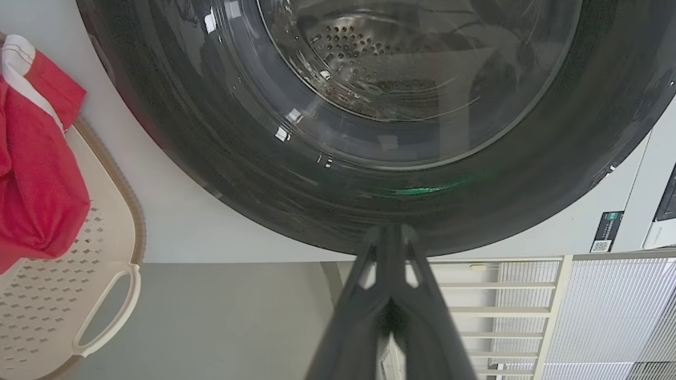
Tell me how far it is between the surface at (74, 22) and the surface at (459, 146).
43.7 centimetres.

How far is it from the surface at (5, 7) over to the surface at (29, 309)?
33.6 centimetres.

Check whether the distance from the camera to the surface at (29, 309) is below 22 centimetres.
No.

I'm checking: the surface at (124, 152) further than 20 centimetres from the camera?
Yes.

